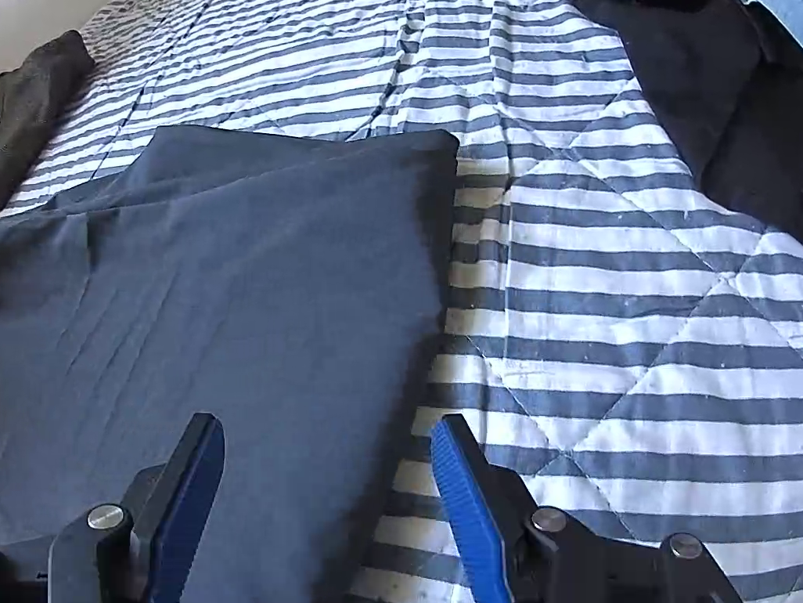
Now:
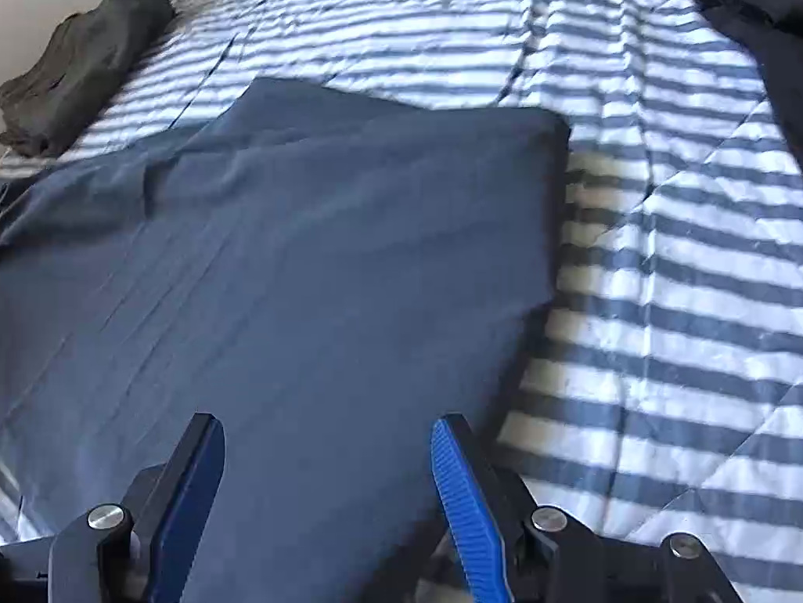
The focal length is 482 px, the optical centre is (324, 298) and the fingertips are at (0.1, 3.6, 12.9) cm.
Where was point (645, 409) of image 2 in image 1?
[507, 384]
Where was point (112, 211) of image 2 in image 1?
[55, 261]
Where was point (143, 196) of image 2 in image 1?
[88, 246]
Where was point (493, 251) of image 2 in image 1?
[380, 263]
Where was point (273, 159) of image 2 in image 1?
[198, 202]
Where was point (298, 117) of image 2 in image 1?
[203, 159]
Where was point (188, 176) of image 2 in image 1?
[130, 226]
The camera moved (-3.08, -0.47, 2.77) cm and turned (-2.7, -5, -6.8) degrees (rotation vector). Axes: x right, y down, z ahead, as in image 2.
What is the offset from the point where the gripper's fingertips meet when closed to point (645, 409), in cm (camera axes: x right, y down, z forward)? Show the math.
Match in image 1: (507, 384)
Lens distortion: too large to triangulate
Depth by eye ≈ 13.5 cm
Right of the camera ≈ 11.0 cm
Down from the camera ≈ 3.8 cm
From the fingertips = (right, down, depth) − fingertips = (11.0, 3.8, 13.5) − (0.1, 3.6, 12.9) = (10.9, 0.2, 0.6) cm
Would the fingertips close on that exact spot? no
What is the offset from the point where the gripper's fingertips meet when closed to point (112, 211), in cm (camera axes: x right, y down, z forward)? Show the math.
Match in image 1: (55, 261)
Lens distortion: too large to triangulate
Depth by eye ≈ 29.6 cm
Right of the camera ≈ -14.1 cm
Down from the camera ≈ -5.8 cm
From the fingertips = (right, down, depth) − fingertips = (-14.1, -5.8, 29.6) − (0.1, 3.6, 12.9) = (-14.2, -9.4, 16.7) cm
Would the fingertips close on that exact spot? no
